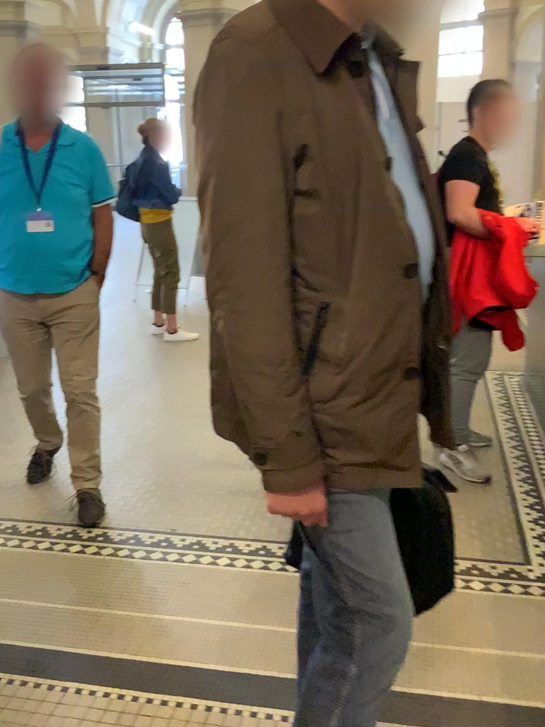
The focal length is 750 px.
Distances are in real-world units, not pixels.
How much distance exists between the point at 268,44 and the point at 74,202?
188 cm

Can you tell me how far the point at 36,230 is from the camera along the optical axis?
9.09 ft

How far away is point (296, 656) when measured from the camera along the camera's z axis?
1.69 metres

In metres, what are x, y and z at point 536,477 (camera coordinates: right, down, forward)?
(1.14, 0.49, 3.26)

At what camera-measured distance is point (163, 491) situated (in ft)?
10.6

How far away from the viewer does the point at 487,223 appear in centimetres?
317

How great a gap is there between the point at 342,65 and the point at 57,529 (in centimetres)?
228

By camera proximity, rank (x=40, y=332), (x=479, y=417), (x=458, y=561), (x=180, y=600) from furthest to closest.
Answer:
(x=479, y=417)
(x=40, y=332)
(x=458, y=561)
(x=180, y=600)

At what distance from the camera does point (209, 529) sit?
2.89m

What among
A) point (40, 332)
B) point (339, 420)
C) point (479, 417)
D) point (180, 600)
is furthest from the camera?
point (479, 417)

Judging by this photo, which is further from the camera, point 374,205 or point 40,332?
point 40,332

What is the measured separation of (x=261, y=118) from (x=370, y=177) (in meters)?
0.20

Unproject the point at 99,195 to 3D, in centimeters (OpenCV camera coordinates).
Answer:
(-67, -65, 289)

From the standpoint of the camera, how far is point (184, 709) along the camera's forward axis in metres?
1.99

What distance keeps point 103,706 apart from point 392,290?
1447 mm

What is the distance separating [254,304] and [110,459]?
258 cm

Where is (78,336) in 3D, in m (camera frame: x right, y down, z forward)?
(-0.76, -0.11, 2.93)

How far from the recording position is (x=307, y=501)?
1.25m

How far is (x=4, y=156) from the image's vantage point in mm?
2789

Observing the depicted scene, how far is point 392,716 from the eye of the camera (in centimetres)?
194

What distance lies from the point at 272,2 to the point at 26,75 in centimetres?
185

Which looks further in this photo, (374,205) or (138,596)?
(138,596)
